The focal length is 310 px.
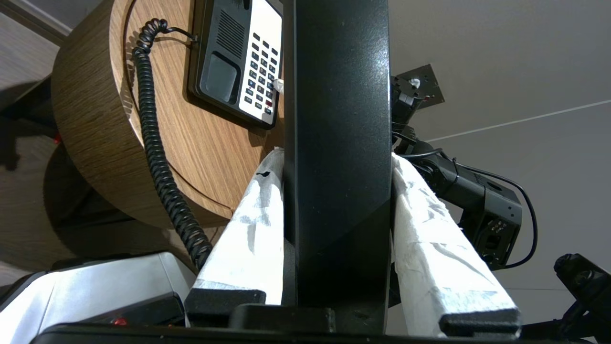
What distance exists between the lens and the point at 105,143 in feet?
1.14

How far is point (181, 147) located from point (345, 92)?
31.3cm

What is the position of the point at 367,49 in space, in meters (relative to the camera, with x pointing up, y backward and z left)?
(0.038, -0.094, -0.018)

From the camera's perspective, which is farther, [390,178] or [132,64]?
[132,64]

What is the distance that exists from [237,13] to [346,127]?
16.05 inches

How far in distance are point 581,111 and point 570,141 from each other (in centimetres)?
9.4

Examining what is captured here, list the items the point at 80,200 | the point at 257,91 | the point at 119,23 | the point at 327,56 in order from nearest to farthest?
the point at 327,56, the point at 119,23, the point at 257,91, the point at 80,200

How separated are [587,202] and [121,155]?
1004mm

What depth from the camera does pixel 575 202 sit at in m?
0.78

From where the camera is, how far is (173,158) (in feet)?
1.15

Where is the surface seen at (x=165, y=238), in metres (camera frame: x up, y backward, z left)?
(-0.198, -0.993, 0.452)

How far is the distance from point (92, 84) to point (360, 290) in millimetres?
368

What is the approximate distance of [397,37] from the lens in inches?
29.81

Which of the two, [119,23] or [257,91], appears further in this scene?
[257,91]

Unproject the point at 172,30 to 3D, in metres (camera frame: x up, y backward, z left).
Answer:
(0.175, -0.372, 0.162)

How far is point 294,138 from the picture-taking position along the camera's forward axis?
0.09 m

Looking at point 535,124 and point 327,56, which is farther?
point 535,124

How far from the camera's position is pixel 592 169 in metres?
0.79

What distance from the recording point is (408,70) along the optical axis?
2.733 feet

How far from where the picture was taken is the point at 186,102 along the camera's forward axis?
15.09 inches

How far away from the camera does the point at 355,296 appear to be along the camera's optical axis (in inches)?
3.74

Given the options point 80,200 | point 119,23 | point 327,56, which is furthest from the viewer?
point 80,200

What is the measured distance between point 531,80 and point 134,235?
117.7 cm
